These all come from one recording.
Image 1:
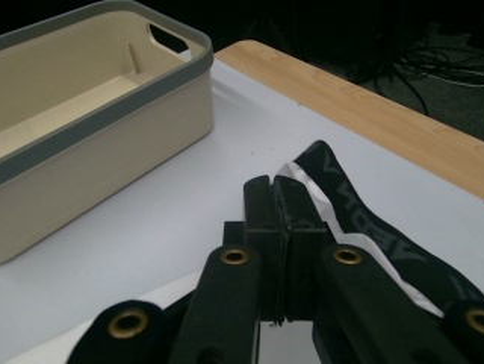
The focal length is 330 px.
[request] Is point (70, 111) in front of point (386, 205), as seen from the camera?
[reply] No
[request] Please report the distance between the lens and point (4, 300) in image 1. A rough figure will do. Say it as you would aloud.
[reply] Twenty-four centimetres
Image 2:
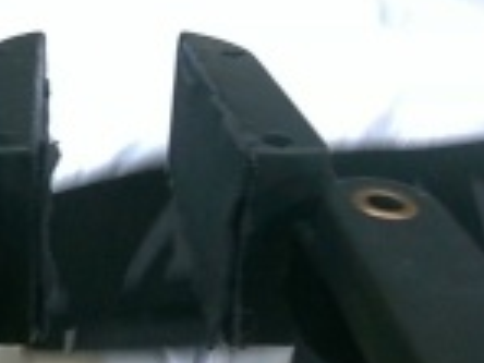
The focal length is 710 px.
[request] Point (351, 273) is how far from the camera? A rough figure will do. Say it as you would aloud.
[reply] Seven centimetres
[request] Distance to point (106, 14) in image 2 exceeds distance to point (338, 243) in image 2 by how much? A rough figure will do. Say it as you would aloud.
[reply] Seventeen centimetres
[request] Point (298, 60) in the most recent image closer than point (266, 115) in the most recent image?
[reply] No
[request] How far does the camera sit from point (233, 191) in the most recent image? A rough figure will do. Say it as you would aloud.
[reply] Nine centimetres
